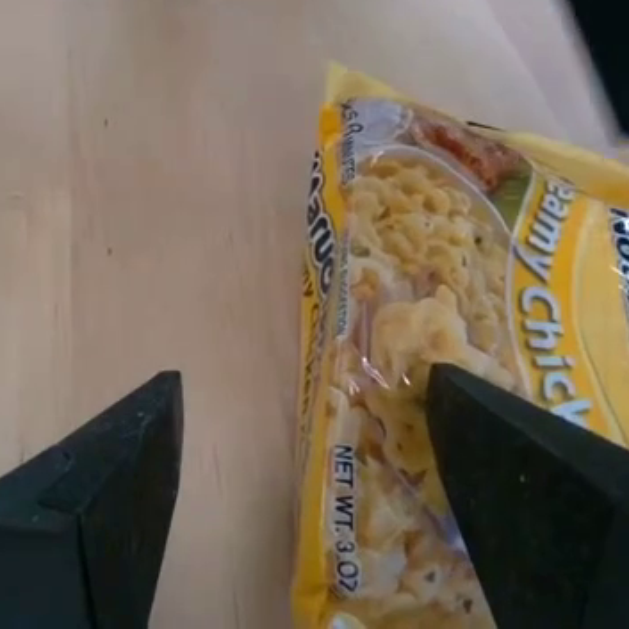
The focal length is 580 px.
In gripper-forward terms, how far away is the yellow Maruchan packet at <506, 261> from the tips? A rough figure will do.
The yellow Maruchan packet at <506, 261>: 1 inch.
